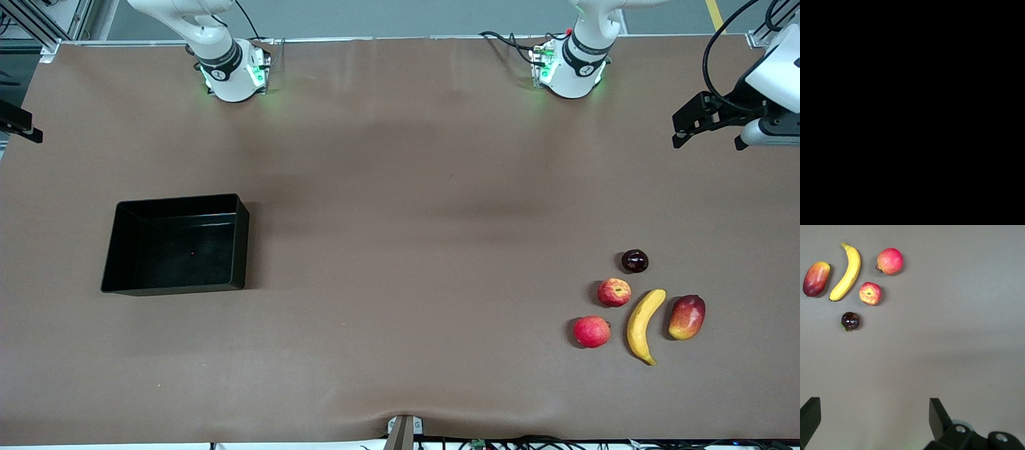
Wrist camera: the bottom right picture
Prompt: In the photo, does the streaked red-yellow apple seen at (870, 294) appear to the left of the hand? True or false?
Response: True

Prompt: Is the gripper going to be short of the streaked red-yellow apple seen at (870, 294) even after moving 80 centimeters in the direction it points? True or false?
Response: False

